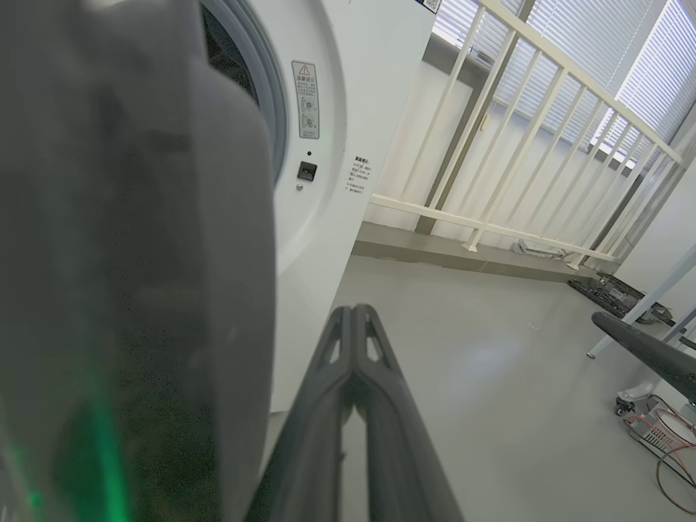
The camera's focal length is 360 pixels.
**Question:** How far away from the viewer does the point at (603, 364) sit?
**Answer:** 1.29 meters

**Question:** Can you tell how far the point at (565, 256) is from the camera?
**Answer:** 1.98 meters

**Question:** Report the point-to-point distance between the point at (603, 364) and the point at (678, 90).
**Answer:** 1.48 meters

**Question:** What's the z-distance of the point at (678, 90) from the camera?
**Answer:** 1.67 meters

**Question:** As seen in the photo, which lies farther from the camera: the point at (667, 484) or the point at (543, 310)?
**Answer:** The point at (543, 310)

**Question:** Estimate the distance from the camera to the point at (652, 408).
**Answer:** 1.11 meters

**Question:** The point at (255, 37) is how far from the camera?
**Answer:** 0.34 meters

